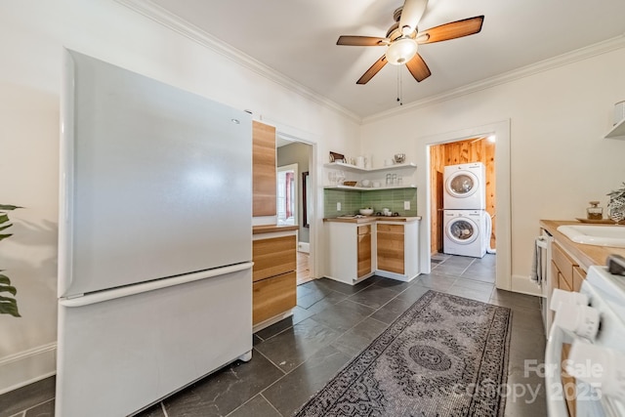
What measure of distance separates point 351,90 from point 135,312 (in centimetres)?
319

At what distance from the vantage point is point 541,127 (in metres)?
2.47

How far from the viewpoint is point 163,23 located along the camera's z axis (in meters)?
1.83

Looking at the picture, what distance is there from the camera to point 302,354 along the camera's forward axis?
1.58 metres

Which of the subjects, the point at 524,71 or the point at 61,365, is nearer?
the point at 61,365

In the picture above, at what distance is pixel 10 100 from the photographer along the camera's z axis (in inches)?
51.2

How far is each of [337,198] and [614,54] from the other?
318 cm

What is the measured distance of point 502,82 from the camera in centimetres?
269

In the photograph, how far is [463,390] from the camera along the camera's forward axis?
1260mm

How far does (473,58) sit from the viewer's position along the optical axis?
235cm

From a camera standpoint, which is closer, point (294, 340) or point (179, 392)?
point (179, 392)

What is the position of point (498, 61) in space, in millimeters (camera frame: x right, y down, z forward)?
(2024, -1604, 2402)

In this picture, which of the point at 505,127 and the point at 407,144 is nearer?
the point at 505,127

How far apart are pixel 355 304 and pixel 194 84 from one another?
105 inches

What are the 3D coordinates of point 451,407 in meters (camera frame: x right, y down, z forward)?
(0.73, 1.04, 1.16)

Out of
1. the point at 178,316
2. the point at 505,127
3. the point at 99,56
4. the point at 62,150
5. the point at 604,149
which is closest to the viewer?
the point at 62,150

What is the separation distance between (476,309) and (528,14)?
2617 mm

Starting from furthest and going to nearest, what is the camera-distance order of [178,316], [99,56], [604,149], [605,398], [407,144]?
[407,144], [604,149], [99,56], [178,316], [605,398]

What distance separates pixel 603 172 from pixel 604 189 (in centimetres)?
17

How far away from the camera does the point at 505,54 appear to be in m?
2.29

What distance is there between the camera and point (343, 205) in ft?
12.0

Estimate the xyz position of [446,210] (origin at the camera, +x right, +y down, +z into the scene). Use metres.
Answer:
(2.83, 0.04, 4.66)

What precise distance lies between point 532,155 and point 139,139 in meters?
3.67
